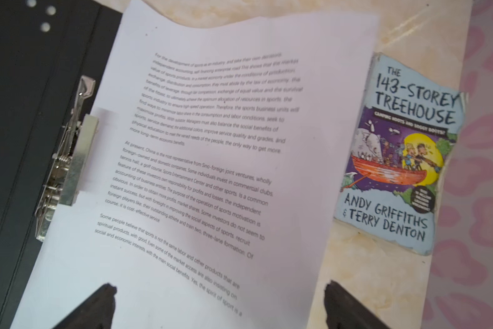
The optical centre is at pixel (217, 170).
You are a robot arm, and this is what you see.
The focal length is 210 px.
what's the x/y/z offset of the colourful paperback book from the fingertips in cm? camera axes: x right, y down, z forward
(23.8, -12.2, 16.2)
hey, could you tell me where the metal clip is compared to the gripper's fingertips? i'd like x, y, z in cm, with the camera's axes being x right, y down, z forward.
(-10.8, -8.1, 7.3)
